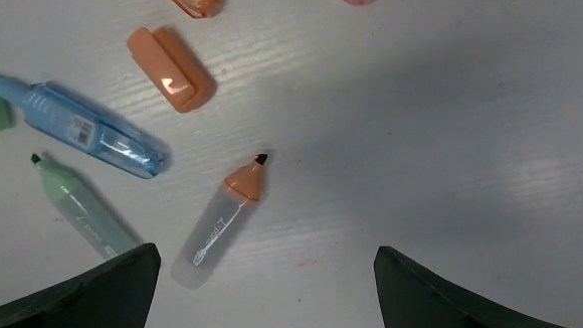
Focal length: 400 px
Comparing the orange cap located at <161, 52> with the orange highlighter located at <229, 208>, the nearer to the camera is the orange cap.
